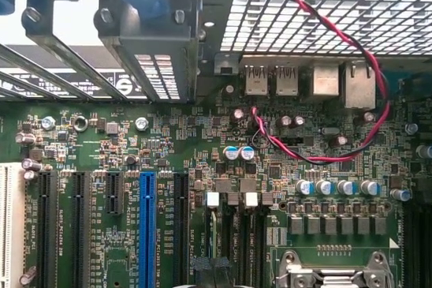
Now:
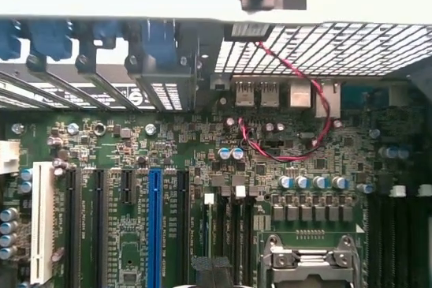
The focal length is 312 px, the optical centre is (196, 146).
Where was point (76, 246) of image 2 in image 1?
[52, 265]
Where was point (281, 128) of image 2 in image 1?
[300, 121]
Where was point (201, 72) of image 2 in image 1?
[204, 49]
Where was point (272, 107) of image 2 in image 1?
[289, 96]
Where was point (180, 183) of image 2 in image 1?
[177, 188]
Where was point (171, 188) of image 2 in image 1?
[167, 194]
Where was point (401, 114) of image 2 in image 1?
out of view
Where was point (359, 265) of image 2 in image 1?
[394, 287]
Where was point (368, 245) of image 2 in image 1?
[404, 263]
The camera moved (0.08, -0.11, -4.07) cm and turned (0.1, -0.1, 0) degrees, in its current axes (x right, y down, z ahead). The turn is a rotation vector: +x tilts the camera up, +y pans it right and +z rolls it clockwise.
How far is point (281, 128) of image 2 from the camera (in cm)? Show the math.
Match in image 1: (300, 121)
Lens distortion: small
With the camera's turn undone = (300, 121) rotated by (-0.1, 0.1, 0) degrees = (301, 122)
Parallax in x = 301 - 281 = 20 px
Pixels from centre = 301 - 196 = 105 px
Depth = (focal length * move right - pixels from centre * move ahead) / parallax = (312 * 0.08 - 105 * (-4.07)) / 20 = (24.96 - (-427.35)) / 20 = 452.31 / 20 = 22.6 cm
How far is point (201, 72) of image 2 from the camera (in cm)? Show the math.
Match in image 1: (204, 49)
Lens distortion: small
With the camera's turn undone = (204, 49) rotated by (-0.1, 0.1, 0) degrees = (205, 50)
Parallax in y = 50 - 72 = -22 px
Pixels from centre = 50 - 146 = -96 px
Depth = (focal length * move down - pixels from centre * move ahead) / parallax = (312 * (-0.11) - (-96) * (-4.07)) / (-22) = (-34.32 - 390.72) / (-22) = -425.04 / (-22) = 19.3 cm
